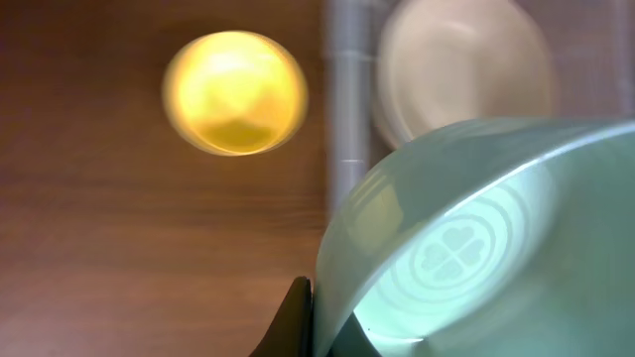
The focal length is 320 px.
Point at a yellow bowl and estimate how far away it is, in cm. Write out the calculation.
Location: (234, 84)
Opposite edges: (163, 93), (306, 93)
Size in pixels = 306 - 163 = 143 px
Real size ≈ 15.1 cm
Depth = focal length × real size / size in pixels = 320 × 15.1 / 143 = 33.8 cm
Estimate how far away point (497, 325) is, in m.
0.135
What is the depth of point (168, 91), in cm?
33.3
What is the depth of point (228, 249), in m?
0.332
